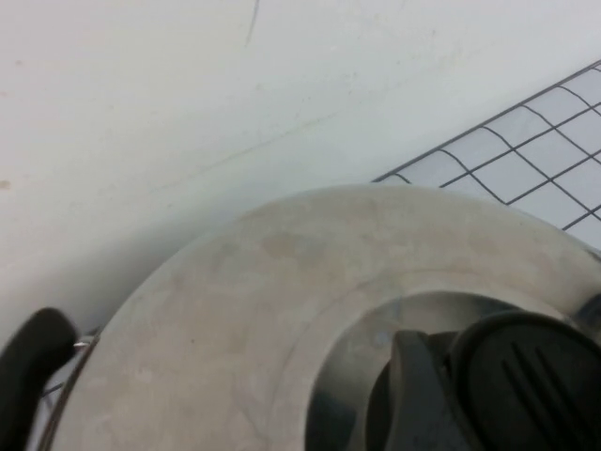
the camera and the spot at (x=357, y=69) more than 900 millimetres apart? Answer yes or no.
No
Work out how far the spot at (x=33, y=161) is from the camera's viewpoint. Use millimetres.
301 millimetres
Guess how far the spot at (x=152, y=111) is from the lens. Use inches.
12.9 inches
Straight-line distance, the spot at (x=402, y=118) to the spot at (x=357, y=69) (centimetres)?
8.5 centimetres
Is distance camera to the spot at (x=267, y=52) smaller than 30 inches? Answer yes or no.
Yes
